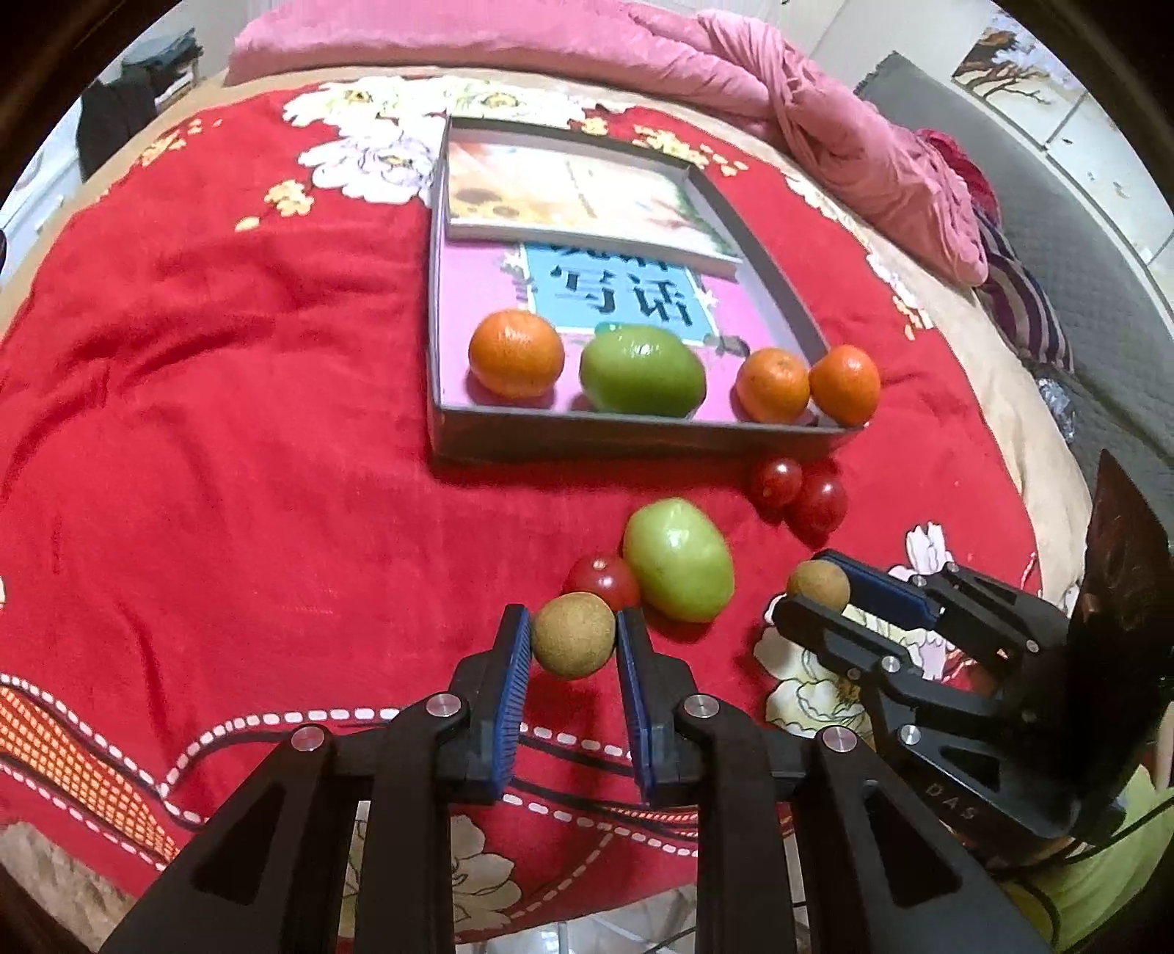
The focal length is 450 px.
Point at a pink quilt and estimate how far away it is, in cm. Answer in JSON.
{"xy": [858, 170], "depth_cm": 46.4}
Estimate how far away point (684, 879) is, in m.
0.14
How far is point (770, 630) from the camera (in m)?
0.19
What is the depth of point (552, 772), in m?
0.14
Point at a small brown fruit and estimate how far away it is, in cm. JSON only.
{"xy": [572, 641], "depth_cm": 11.5}
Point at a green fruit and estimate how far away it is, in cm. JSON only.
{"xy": [679, 558], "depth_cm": 16.1}
